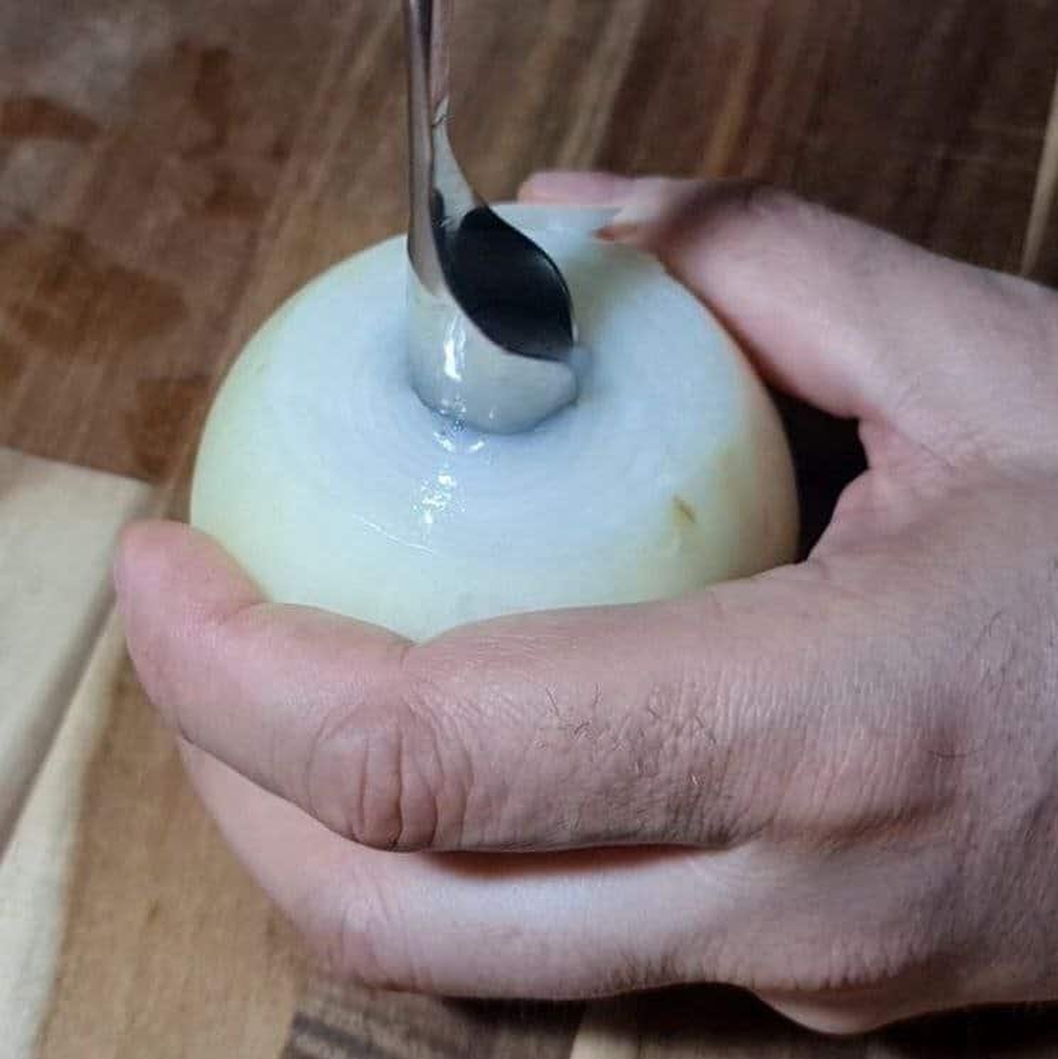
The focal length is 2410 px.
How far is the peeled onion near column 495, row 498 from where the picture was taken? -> It's roughly 334 millimeters from the lens.
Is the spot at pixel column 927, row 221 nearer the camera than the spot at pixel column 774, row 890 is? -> no
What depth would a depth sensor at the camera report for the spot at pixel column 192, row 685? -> Roughly 328 millimeters.
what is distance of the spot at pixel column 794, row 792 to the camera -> It's about 314 millimeters away.
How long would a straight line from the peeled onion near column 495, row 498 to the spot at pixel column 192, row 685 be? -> ~49 millimeters
